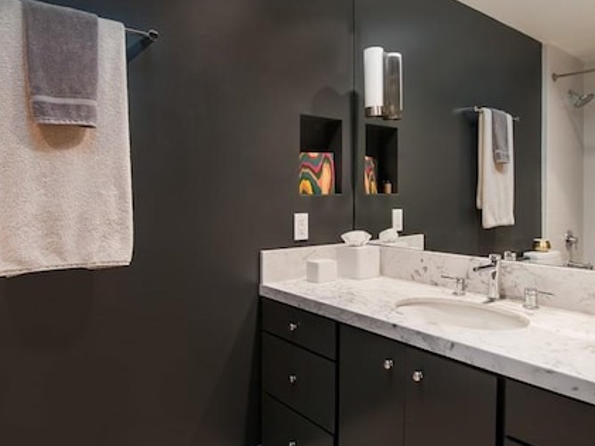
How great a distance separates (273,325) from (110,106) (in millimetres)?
1057

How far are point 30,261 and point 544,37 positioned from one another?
186cm

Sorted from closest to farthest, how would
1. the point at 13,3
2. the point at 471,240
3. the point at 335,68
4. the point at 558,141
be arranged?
the point at 13,3 → the point at 558,141 → the point at 471,240 → the point at 335,68

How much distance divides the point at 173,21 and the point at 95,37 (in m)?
0.35

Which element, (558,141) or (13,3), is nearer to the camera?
(13,3)

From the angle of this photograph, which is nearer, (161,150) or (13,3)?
(13,3)

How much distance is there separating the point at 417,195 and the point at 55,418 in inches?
67.5

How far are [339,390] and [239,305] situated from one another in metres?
0.57

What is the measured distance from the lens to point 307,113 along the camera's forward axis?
2.02 m

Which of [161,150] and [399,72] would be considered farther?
[399,72]

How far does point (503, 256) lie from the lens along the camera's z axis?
1.62m

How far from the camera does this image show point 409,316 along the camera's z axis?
4.49 ft

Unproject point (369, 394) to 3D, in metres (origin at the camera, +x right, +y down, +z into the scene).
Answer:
(0.23, 0.55, 1.39)

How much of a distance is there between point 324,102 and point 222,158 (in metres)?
0.64

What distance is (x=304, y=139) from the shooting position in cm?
214

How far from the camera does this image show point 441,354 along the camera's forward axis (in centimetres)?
117

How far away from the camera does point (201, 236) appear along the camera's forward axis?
67.8 inches

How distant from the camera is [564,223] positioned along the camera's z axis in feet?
4.86

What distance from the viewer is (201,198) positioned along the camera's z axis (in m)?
1.71

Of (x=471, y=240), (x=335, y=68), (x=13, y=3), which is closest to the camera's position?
(x=13, y=3)

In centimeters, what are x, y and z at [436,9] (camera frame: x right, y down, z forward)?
(66, -102, 200)

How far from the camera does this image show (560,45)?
145 cm

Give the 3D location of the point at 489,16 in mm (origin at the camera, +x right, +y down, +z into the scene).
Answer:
(805, -868, 1755)
